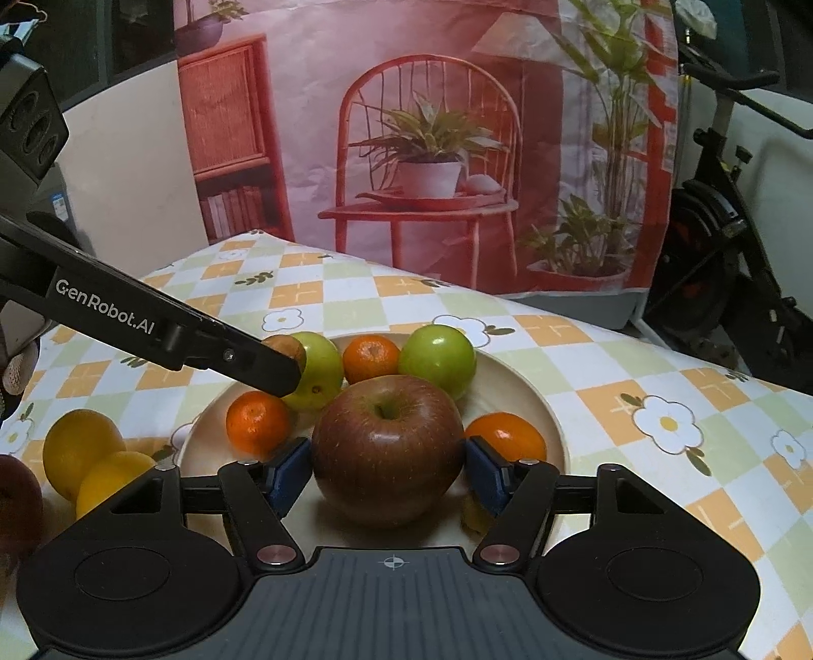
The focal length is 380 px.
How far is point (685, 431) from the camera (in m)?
0.19
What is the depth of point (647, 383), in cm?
23.6
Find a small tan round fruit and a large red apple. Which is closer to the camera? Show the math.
Small tan round fruit: at (83, 436), depth ≈ 15.6 cm
Large red apple: at (387, 450), depth ≈ 12.0 cm
Compare the depths: 12.0 < 15.6
Closer to the camera: large red apple
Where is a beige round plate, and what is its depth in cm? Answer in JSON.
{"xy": [498, 388], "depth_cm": 21.7}
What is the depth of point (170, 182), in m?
0.96
